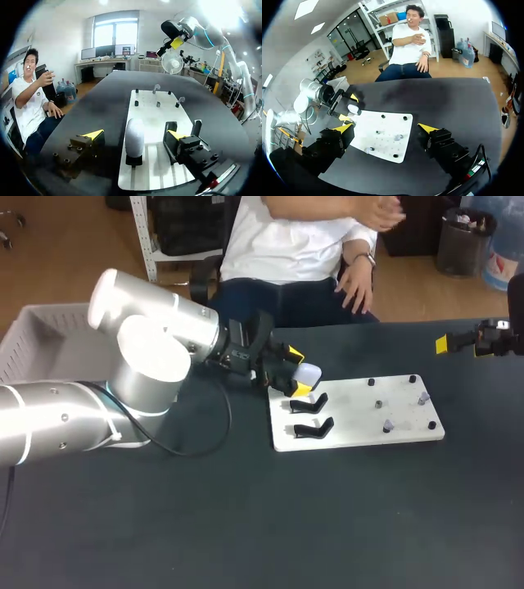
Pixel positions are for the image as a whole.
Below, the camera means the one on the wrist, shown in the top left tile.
> How far into the scene is pixel 182,128, counting from the camera in centimetres? Number only.
16.2
> What depth would a depth sensor at the camera report for the white earbud case near 134,136 in centimetres? Number only.
9.0
> Which is the more faraway one, pixel 153,165 or pixel 75,119?
pixel 75,119
> What's the camera depth reading for pixel 69,60 in centimetres? Number only.
178.7
> Between pixel 130,77 and pixel 121,57, which is nearer the lens?
pixel 130,77
> What is the true 3D distance from the white earbud case near 134,136 to pixel 69,60 in centimetres? Number only.
281.4
> Work out how far pixel 144,37 is from the camera's viewpoint. Give it in centimetres. Number only.
219.1
